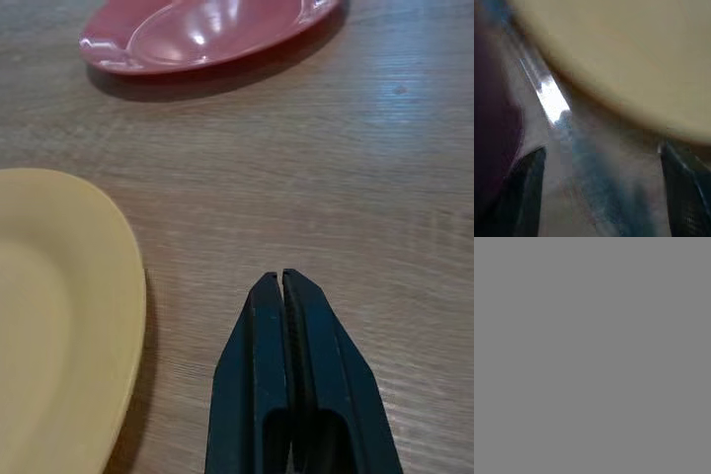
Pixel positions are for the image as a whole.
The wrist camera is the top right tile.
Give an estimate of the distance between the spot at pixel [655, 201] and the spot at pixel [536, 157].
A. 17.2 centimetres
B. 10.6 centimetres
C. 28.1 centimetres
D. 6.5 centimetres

D. 6.5 centimetres

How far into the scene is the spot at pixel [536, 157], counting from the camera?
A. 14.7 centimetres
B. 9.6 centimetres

B. 9.6 centimetres

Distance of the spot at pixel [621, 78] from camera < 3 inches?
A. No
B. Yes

A. No

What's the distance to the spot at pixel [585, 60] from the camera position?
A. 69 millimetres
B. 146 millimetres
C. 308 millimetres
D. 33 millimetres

B. 146 millimetres

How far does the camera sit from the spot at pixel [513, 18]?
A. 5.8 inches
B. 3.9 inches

A. 5.8 inches

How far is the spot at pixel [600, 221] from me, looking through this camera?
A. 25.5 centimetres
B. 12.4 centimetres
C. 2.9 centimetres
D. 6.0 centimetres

B. 12.4 centimetres

